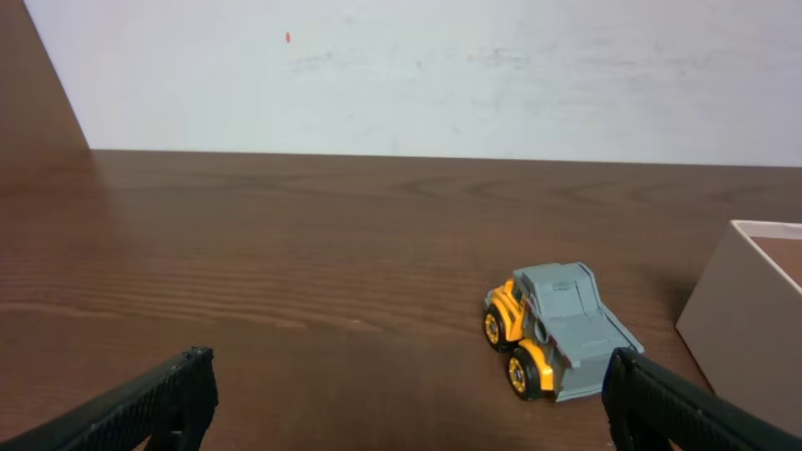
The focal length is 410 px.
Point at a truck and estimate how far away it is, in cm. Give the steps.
Location: (549, 323)
Endpoints: (513, 272), (594, 392)
Apparent size = √((594 − 513)² + (392 − 272)²) = 145 px
Physical size ≈ 8.8 cm
Depth = focal length × physical size / apparent size = 410 × 8.8 / 145 = 24.9 cm
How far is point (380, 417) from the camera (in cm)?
26.4
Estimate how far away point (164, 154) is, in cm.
64.3
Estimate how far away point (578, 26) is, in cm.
50.4
